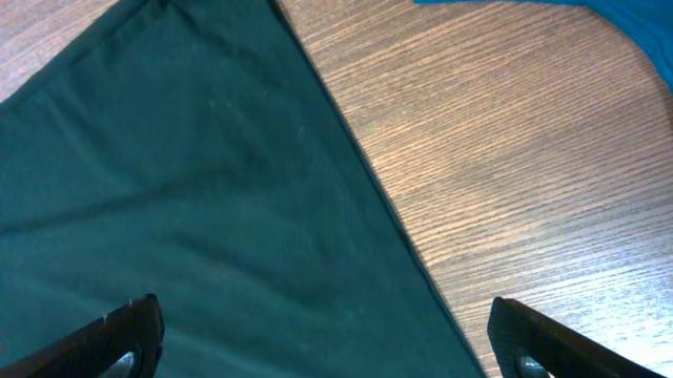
Prompt: Which is the closer of the two, the spot at x=569, y=222 or the spot at x=21, y=252?
Response: The spot at x=569, y=222

Prompt: For the log: distance between the spot at x=569, y=222 and the spot at x=85, y=296? A rough figure will do.
Response: 36 cm

Prompt: So how far away from us is the spot at x=54, y=107 in this picture? A rough figure will do.
Response: 27 cm

Prompt: How far does the spot at x=164, y=268 lie from the point of view of this shot? A rough figure will do.
Response: 26 cm

Prompt: How far from the camera would you say the spot at x=85, y=296 is? A rough figure will do.
Response: 28 cm

Prompt: what depth is the spot at x=51, y=163 at
A rough figure will do.
Response: 28 cm

Prompt: What's the depth of the spot at x=232, y=340 in this frame? A rough figure will do.
Response: 26 cm

